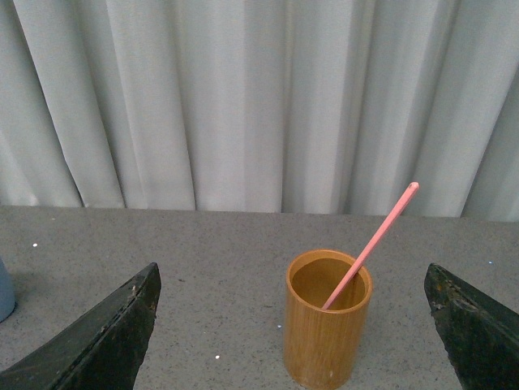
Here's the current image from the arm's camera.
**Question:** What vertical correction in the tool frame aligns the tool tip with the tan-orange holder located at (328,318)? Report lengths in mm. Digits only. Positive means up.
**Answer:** -161

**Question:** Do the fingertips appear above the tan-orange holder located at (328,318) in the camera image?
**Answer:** yes

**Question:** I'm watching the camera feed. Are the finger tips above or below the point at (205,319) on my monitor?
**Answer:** above

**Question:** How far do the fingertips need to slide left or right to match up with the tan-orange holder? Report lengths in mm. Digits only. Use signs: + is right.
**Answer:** 51

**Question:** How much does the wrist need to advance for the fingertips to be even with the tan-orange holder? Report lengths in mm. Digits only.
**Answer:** 116

